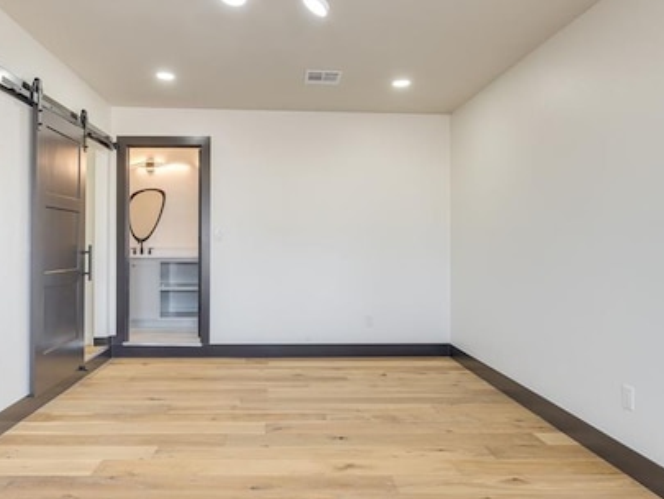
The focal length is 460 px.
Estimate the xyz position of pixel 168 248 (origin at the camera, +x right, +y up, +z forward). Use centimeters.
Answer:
(-231, 2, 616)

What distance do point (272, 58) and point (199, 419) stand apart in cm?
263

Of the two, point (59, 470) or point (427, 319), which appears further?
point (427, 319)

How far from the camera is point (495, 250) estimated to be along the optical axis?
4.04 m

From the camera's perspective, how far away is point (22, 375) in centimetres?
284

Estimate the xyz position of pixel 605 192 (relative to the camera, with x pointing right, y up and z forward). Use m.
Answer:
(1.51, 0.32, 2.73)

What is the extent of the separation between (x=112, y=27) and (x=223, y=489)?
2.79 m

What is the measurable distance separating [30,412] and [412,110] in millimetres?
4294

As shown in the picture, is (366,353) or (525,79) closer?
(525,79)

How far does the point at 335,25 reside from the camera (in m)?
2.87

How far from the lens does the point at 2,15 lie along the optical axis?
2.52 meters

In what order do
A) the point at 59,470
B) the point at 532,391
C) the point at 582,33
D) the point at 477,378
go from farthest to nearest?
1. the point at 477,378
2. the point at 532,391
3. the point at 582,33
4. the point at 59,470

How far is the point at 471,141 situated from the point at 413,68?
1.17m

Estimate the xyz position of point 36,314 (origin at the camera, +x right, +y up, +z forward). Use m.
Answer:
(-2.02, -0.44, 2.93)

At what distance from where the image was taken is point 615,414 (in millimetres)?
2675

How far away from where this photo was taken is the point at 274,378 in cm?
405

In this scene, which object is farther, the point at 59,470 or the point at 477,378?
the point at 477,378

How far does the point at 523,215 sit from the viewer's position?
141 inches

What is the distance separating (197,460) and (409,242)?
3186 millimetres

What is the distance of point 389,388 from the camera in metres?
3.90

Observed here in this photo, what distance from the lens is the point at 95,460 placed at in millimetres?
2390

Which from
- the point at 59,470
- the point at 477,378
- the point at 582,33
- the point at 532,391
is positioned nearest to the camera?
the point at 59,470

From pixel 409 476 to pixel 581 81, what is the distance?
248cm
